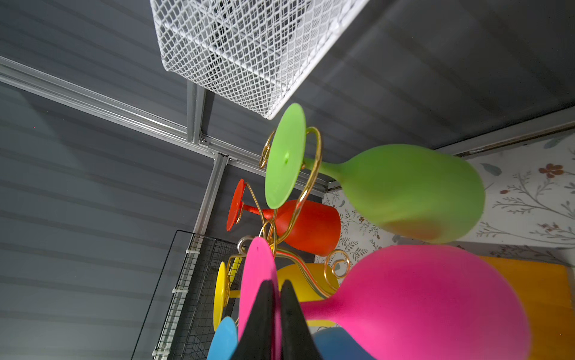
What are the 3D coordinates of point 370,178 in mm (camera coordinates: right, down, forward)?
(75, 2, 162)

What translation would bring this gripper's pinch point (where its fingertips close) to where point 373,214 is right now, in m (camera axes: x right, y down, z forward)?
(0.082, -0.020, 0.074)

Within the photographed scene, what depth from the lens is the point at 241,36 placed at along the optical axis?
0.132 m

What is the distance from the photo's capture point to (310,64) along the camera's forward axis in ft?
0.451

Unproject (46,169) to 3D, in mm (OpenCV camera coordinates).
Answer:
(-541, -12, 473)

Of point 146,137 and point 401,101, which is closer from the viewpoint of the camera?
point 401,101

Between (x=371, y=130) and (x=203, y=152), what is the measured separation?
0.463 meters

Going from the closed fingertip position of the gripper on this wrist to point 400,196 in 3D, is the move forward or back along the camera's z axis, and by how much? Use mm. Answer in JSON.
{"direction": "forward", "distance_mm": 62}

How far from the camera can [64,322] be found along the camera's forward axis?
17.14 inches

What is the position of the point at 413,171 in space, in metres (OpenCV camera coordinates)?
(0.106, -0.003, 0.157)

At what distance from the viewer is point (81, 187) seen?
49.2cm

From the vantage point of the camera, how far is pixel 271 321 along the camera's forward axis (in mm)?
71

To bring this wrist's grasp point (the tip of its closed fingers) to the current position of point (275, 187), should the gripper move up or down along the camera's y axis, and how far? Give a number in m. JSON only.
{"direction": "up", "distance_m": 0.042}

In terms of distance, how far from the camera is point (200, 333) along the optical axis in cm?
51.4

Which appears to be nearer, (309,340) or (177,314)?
(309,340)

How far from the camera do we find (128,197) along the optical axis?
0.524 m

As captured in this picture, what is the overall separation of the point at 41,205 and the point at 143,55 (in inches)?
16.12

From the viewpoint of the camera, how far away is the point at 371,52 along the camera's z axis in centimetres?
26.3

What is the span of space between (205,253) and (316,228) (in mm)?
377

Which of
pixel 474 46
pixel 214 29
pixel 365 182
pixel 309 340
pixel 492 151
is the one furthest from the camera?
pixel 492 151

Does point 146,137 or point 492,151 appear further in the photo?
point 146,137

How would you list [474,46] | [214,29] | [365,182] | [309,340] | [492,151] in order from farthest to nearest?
[492,151], [474,46], [365,182], [214,29], [309,340]

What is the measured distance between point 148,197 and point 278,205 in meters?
0.535

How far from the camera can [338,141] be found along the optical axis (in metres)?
0.476

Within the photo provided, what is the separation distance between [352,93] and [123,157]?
577 mm

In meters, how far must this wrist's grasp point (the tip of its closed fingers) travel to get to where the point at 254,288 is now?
0.018

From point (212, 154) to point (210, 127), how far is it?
95mm
